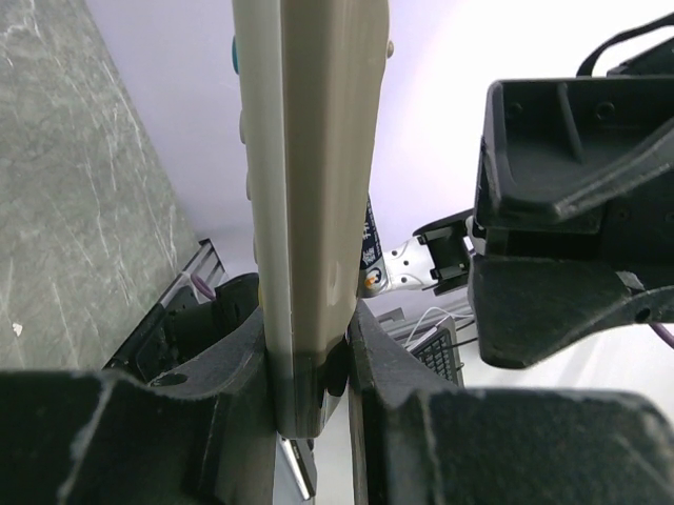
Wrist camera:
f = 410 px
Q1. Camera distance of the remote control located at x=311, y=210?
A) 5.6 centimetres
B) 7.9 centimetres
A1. B) 7.9 centimetres

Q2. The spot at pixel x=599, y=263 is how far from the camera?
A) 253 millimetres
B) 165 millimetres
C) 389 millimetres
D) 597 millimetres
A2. B) 165 millimetres

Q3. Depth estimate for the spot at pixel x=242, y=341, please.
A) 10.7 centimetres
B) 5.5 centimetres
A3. A) 10.7 centimetres

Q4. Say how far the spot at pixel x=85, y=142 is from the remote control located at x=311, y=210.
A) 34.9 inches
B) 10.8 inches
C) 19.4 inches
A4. C) 19.4 inches

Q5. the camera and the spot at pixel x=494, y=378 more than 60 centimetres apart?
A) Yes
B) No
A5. A) Yes

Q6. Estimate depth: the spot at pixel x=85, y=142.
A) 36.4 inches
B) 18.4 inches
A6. B) 18.4 inches

